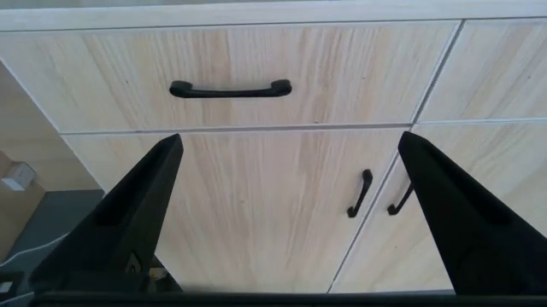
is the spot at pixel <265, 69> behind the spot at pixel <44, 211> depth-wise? No
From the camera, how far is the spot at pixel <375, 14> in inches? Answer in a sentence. The spot at pixel <375, 14> lies at roughly 10.8 inches from the camera.
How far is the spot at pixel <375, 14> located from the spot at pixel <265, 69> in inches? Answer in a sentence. The distance separating the spot at pixel <375, 14> and the spot at pixel <265, 69> is roughly 4.9 inches.
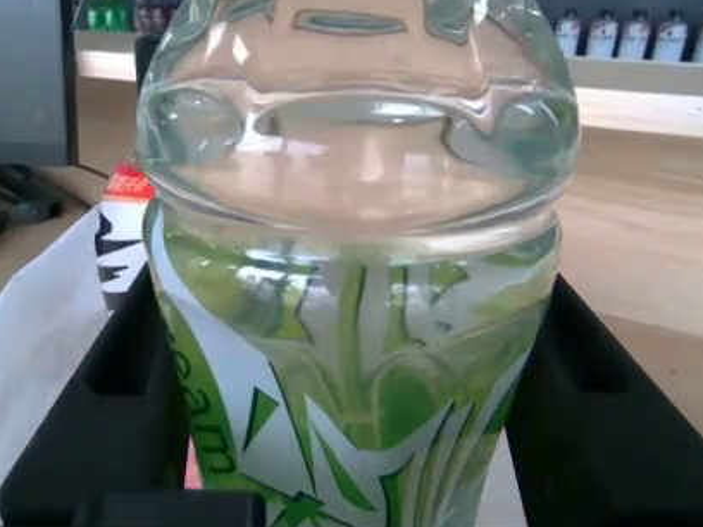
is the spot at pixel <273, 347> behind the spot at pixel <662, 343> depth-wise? No
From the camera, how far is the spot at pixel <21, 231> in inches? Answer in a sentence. The spot at pixel <21, 231> lies at roughly 19.6 inches from the camera.
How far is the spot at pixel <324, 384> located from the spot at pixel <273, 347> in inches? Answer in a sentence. The distance separating the spot at pixel <324, 384> and the spot at pixel <273, 347> is roughly 0.4 inches.
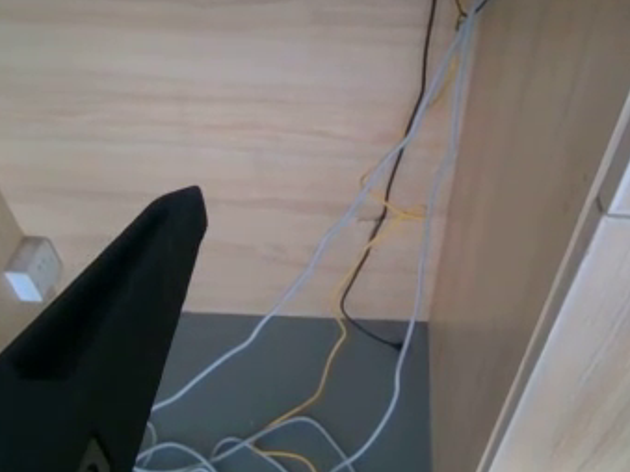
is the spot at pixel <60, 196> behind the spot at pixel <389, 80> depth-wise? Yes
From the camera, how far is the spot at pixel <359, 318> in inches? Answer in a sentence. The spot at pixel <359, 318> lies at roughly 47.8 inches from the camera.
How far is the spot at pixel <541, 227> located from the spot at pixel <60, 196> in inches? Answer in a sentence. The distance separating the spot at pixel <541, 227> and the spot at pixel <60, 196> is roughly 33.4 inches.
